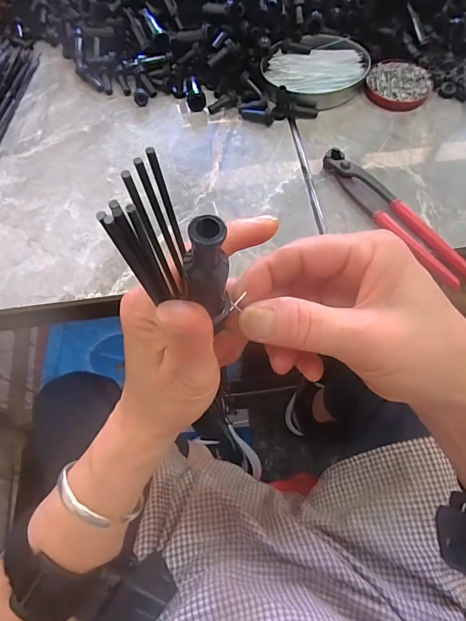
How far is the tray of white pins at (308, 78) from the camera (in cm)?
49.5
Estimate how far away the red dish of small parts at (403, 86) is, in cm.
49.6
